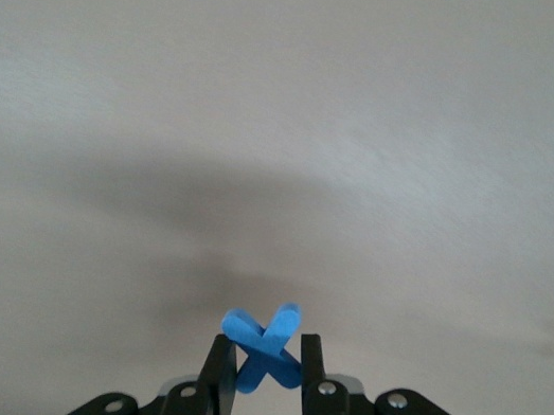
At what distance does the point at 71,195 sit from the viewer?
25.3 cm

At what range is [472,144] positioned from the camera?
0.23 m

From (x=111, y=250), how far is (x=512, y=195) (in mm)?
243

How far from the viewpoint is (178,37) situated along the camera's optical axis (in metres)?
0.24

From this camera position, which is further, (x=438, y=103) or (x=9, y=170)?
(x=9, y=170)

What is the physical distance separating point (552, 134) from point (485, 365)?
0.14 m

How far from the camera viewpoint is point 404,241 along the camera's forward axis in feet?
0.79

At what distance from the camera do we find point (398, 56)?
0.23 meters

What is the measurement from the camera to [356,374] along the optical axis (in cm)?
25.0

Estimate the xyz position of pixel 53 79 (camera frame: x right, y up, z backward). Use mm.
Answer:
(-133, 76, -248)

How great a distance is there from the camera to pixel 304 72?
0.779 ft

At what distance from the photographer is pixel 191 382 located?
121mm

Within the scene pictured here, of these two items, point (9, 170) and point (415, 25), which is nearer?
point (415, 25)

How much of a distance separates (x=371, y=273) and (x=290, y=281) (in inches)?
1.91

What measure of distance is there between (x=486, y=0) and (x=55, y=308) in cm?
31.7

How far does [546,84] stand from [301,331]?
205 millimetres

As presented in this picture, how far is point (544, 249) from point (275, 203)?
6.41 inches

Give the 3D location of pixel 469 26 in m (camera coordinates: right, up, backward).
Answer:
(0.111, 0.104, -0.229)

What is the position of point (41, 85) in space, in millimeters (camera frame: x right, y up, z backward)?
(-140, 73, -249)

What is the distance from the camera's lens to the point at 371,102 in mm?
236
